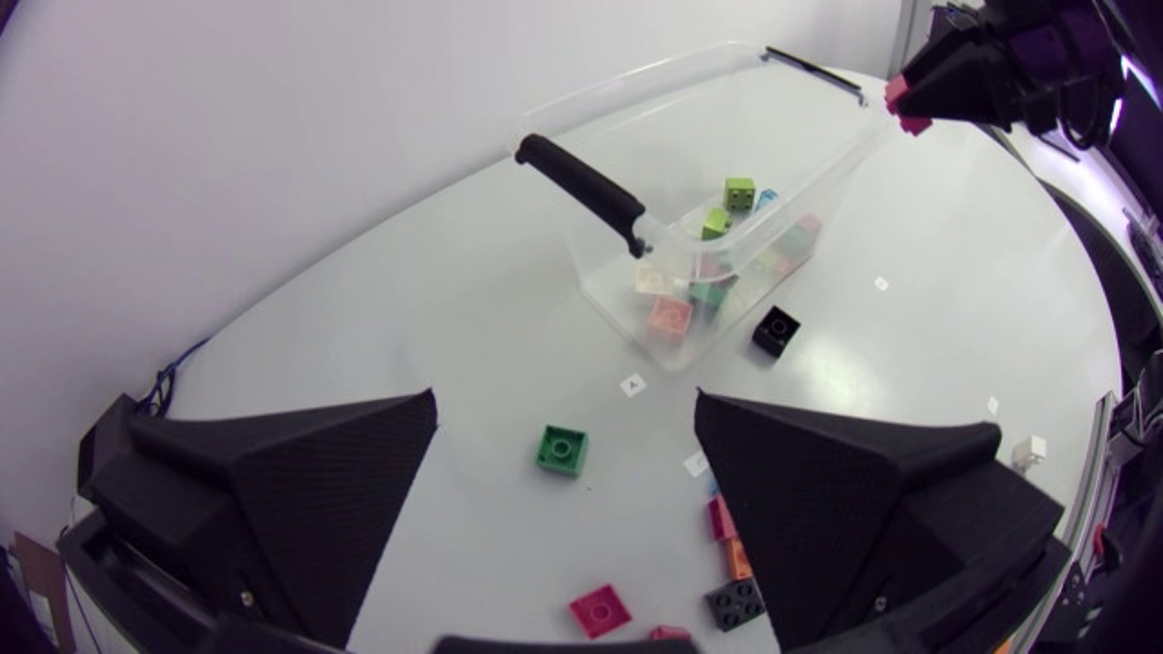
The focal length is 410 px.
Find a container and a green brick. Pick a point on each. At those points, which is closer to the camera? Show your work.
Container: at (691, 77), depth ≈ 32.9 cm
Green brick: at (562, 449), depth ≈ 29.5 cm
Comparison: 29.5 < 32.9
Closer: green brick
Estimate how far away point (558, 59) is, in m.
0.509
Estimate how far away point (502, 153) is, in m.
0.569
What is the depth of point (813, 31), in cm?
71.7
